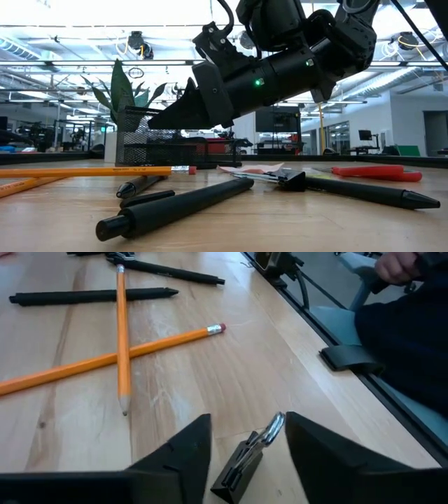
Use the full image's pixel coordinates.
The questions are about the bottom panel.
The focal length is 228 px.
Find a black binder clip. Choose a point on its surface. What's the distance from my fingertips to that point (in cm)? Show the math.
Where the fingertips would meet: at (247, 419), depth ≈ 11.0 cm
Black binder clip: at (247, 461), depth ≈ 11.5 cm
Ahead = object depth - fingertip depth = 11.5 - 11.0 = 0.5 cm
Right of the fingertips ≈ 0.1 cm
Down from the fingertips ≈ 2.2 cm
Distance = √(ahead² + right² + down²) = √(0.5² + 0.1² + 2.2²) = 2.3 cm
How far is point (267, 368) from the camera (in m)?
0.18
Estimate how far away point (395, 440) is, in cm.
15.4
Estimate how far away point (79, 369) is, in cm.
15.2
